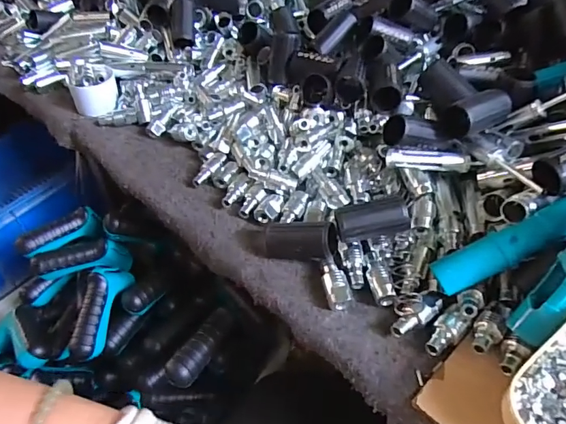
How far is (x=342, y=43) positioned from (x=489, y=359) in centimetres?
40.1

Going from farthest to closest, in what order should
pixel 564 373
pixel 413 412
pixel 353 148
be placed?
pixel 353 148 → pixel 413 412 → pixel 564 373

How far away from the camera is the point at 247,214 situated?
1.528 ft

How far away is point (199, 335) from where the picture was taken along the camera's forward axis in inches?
19.76

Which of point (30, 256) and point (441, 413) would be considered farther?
point (30, 256)

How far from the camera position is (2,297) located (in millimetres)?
742

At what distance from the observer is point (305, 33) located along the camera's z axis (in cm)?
61.3

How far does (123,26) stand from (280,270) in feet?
1.54

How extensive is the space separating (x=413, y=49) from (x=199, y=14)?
311 mm

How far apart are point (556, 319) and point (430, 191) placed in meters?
0.15

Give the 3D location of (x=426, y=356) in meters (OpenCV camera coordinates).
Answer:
(0.114, 0.118, 0.374)

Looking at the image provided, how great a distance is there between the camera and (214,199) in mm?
493

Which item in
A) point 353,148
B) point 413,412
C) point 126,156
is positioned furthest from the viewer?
point 126,156

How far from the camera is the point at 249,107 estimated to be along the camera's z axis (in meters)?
0.57

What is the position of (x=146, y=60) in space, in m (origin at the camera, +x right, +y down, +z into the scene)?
(-0.201, -0.221, 0.627)

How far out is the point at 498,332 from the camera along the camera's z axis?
1.217ft

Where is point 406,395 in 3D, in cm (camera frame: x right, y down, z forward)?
(9.3, 14.2, 35.2)

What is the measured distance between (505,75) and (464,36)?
11.5 cm

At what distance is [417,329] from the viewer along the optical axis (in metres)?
0.38

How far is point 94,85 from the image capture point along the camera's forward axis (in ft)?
1.87

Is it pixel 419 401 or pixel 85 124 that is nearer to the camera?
pixel 419 401

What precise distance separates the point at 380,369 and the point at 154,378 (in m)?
0.35

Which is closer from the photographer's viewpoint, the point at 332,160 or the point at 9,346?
the point at 332,160
